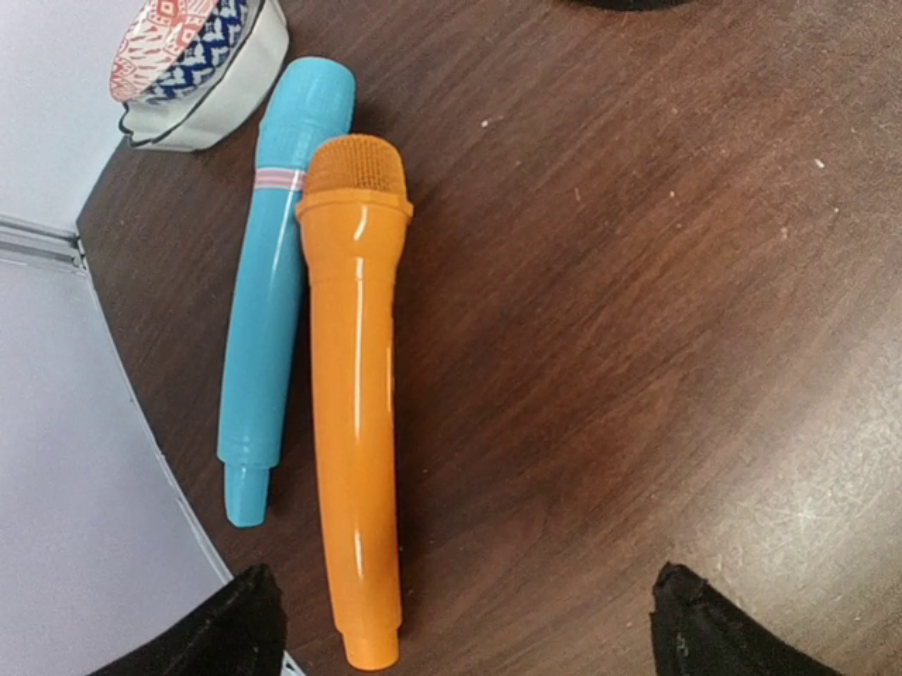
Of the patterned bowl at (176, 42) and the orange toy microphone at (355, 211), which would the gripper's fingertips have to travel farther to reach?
The patterned bowl

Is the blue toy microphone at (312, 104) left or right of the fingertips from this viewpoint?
Left

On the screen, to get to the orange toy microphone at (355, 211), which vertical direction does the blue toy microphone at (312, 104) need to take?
Down

